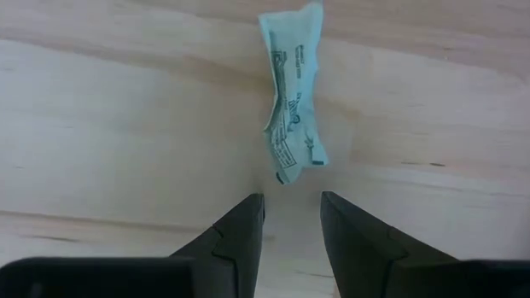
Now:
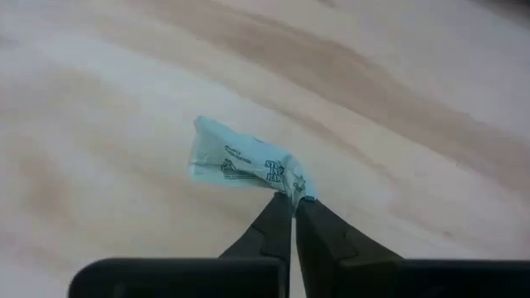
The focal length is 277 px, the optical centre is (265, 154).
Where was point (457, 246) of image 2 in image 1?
[438, 188]
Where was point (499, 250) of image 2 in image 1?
[494, 175]
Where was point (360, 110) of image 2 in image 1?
[249, 40]
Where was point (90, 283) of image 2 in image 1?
on the gripper
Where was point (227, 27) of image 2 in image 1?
out of view
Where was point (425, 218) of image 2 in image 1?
[388, 166]
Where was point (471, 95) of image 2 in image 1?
out of view
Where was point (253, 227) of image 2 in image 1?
on the gripper
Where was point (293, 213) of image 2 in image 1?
on the gripper
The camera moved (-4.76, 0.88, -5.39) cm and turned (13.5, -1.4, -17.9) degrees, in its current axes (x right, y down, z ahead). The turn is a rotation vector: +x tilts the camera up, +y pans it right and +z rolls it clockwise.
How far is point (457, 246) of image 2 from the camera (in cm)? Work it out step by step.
Same point in image 1: (438, 188)
Lens distortion: small
With the camera's turn undone = (438, 188) rotated by (-13.5, 1.4, 17.9) degrees = (431, 317)
Shift in y = 317 - 246 = 71 px
Pixels from centre = 317 - 154 = 163 px
Depth = (focal length * move down - pixels from centre * move ahead) / shift = (277 * 0.88 - 163 * (-5.39)) / 71 = (243.76 - (-878.57)) / 71 = 1122.33 / 71 = 15.8 cm
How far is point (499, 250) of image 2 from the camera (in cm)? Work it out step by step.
Same point in image 1: (494, 175)
Lens distortion: small
With the camera's turn undone = (494, 175) rotated by (-13.5, 1.4, 17.9) degrees = (495, 323)
Shift in y = 323 - 250 = 73 px
Pixels from centre = 323 - 154 = 169 px
Depth = (focal length * move down - pixels from centre * move ahead) / shift = (277 * 0.88 - 169 * (-5.39)) / 73 = (243.76 - (-910.91)) / 73 = 1154.67 / 73 = 15.8 cm
